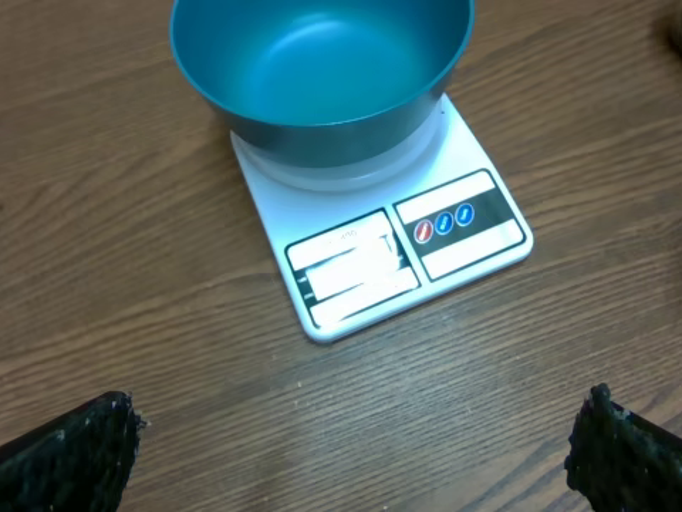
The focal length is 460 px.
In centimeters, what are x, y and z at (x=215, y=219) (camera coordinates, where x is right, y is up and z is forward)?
(-8.6, 2.5, 32.3)

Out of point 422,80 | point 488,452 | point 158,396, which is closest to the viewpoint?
point 488,452

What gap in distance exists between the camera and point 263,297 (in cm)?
29.6

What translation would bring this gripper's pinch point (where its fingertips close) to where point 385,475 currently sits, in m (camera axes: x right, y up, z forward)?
(0.021, -0.084, 0.152)

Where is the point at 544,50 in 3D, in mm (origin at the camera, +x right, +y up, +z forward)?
(166, 167, 365)

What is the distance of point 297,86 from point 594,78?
23.1 centimetres

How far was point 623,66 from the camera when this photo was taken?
35.2 centimetres

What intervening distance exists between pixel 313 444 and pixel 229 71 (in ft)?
0.769

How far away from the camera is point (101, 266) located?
0.315m

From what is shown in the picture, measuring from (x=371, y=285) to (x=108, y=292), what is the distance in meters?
0.172

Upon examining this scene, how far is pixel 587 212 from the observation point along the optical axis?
30.2 centimetres

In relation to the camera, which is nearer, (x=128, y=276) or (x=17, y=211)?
(x=128, y=276)

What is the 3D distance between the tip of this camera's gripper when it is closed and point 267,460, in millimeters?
184

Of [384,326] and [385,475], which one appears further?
[384,326]

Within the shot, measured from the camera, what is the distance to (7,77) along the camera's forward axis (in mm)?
400

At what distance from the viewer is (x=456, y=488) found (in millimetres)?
241

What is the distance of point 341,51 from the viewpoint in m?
0.320

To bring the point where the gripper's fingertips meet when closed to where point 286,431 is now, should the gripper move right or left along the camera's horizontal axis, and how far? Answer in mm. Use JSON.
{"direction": "left", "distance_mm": 34}

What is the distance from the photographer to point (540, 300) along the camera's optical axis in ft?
0.916

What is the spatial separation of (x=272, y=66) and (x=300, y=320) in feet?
0.574

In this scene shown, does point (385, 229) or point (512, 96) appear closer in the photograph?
point (385, 229)

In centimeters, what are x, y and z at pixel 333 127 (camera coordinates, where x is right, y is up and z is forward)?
(-0.4, 6.1, 22.1)

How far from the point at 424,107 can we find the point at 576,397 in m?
0.183

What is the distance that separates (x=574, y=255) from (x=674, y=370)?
0.086 meters

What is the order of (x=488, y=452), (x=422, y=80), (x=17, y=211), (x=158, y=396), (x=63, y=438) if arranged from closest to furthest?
1. (x=63, y=438)
2. (x=488, y=452)
3. (x=158, y=396)
4. (x=422, y=80)
5. (x=17, y=211)

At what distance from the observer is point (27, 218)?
337mm

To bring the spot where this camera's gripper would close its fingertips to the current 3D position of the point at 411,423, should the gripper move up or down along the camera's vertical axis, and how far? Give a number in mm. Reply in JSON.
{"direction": "down", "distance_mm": 60}
